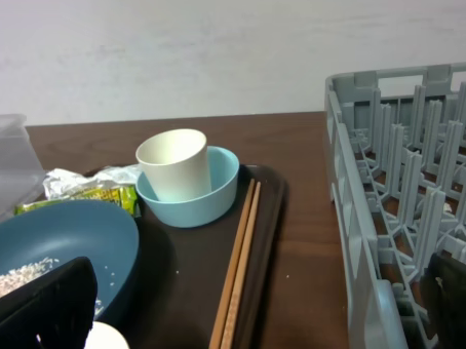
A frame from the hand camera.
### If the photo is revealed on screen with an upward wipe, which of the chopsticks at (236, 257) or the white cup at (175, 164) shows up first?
the chopsticks

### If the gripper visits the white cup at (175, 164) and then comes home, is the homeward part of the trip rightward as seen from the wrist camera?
yes

